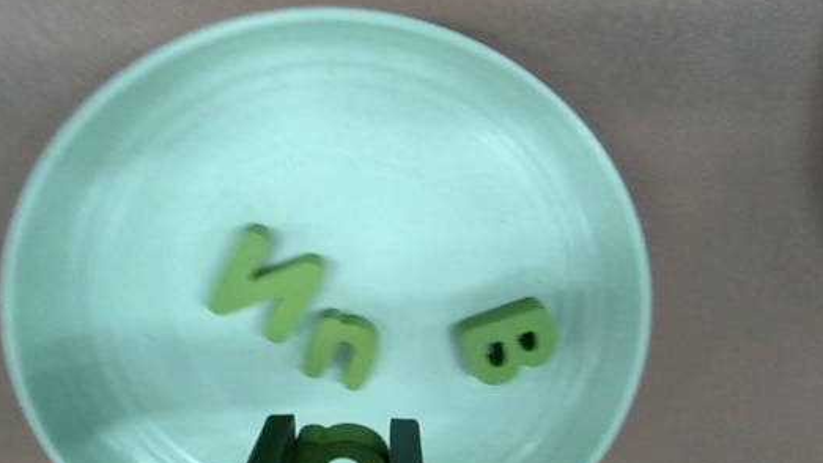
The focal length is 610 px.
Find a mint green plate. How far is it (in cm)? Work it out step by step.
Location: (397, 153)
Endpoints: (4, 257), (647, 266)
Apparent span = sqrt((647 - 4)**2 + (266 - 257)**2) = 643 px
Real span ~ 19.1 cm
Distance = focal length * real span / apparent span = 610 * 19.1 / 643 = 18.1 cm
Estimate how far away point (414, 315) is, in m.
0.211
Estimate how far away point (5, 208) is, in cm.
19.8
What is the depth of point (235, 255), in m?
0.197
